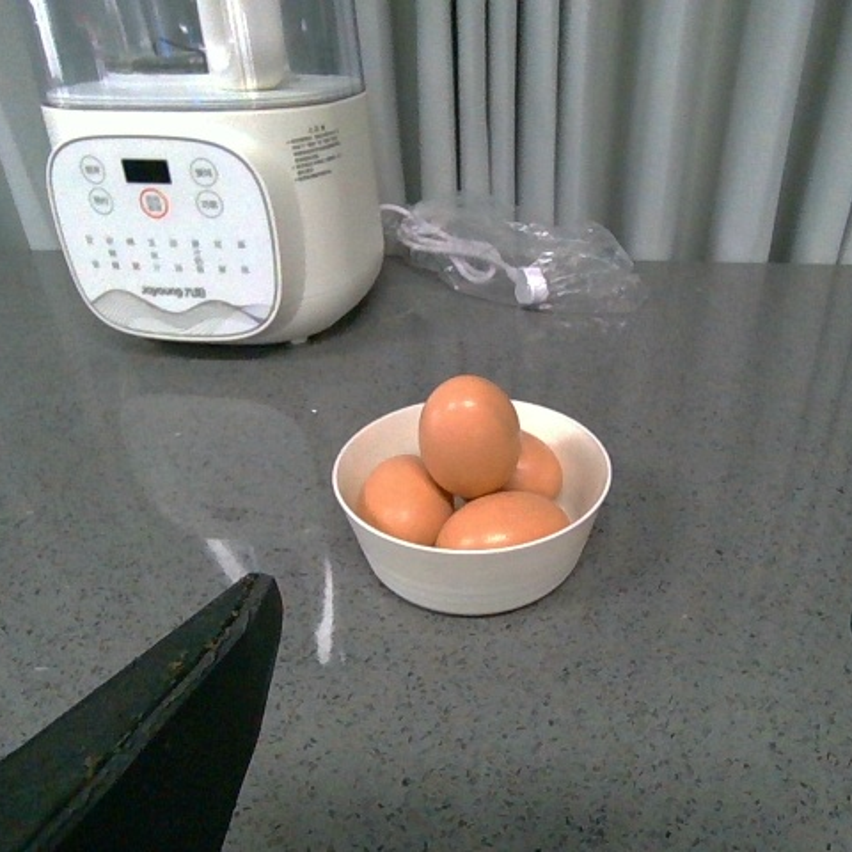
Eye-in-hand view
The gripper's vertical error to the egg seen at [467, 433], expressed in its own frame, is 70mm down.
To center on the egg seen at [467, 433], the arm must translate left.
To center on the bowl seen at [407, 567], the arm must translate left.
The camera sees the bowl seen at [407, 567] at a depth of 272mm.
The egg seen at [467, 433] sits 280mm from the camera.
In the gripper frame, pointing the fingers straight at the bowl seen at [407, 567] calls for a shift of 43mm to the left and 111mm down.
